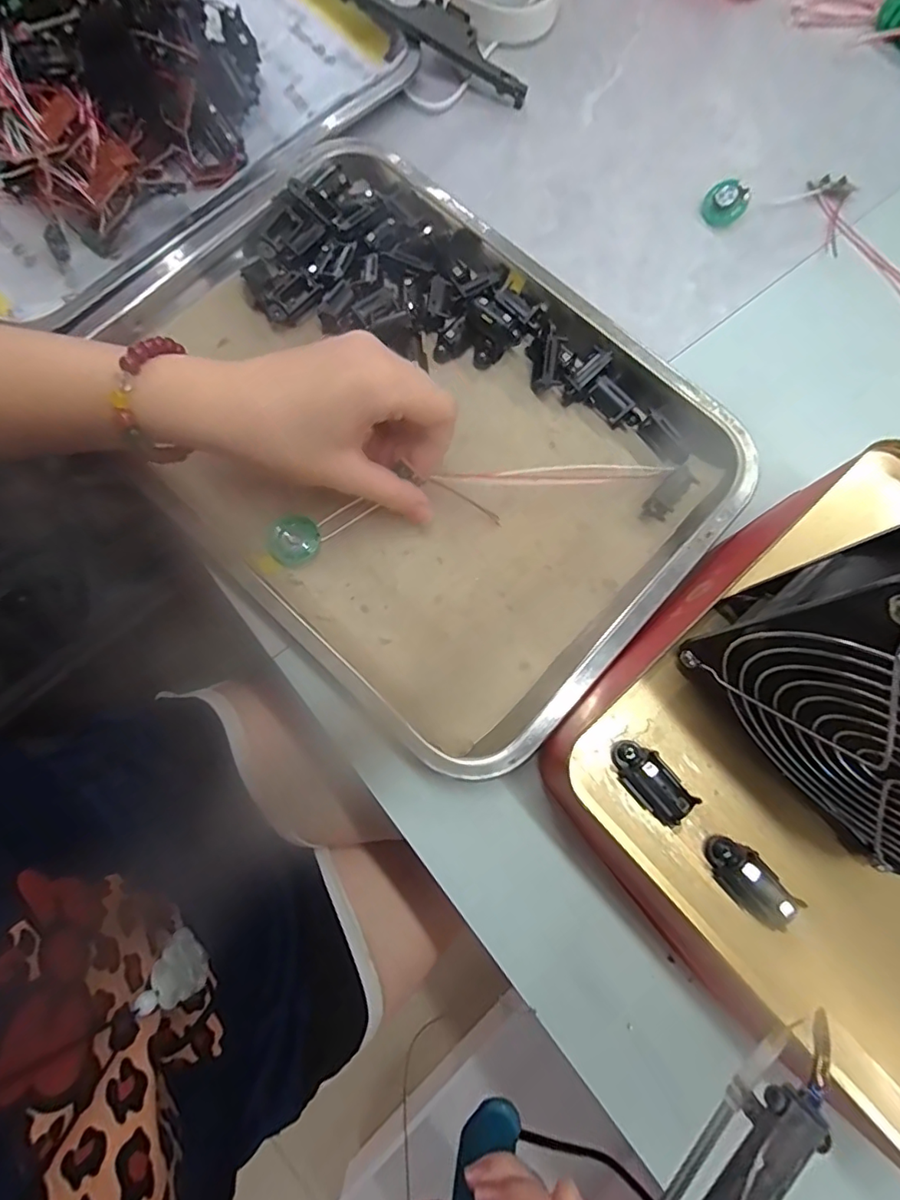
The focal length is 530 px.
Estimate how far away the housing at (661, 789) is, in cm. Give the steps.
Endpoints: (614, 744), (686, 818)
Actual size ≈ 4.2 cm
Size in pixels = √((686 − 614)² + (818 − 744)²) = 103 px
Depth = focal length × actual size / size in pixels = 530 × 4.2 / 103 = 21.6 cm
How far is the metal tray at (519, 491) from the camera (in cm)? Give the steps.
Endpoints: (168, 251), (614, 661)
Actual size ≈ 35.6 cm
Size in pixels = √((614 − 168)² + (661 − 251)²) = 606 px
Depth = focal length × actual size / size in pixels = 530 × 35.6 / 606 = 31.1 cm
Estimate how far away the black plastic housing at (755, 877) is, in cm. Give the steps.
Endpoints: (707, 837), (790, 924)
Actual size ≈ 4.6 cm
Size in pixels = √((790 − 707)² + (924 − 837)²) = 120 px
Depth = focal length × actual size / size in pixels = 530 × 4.6 / 120 = 20.3 cm
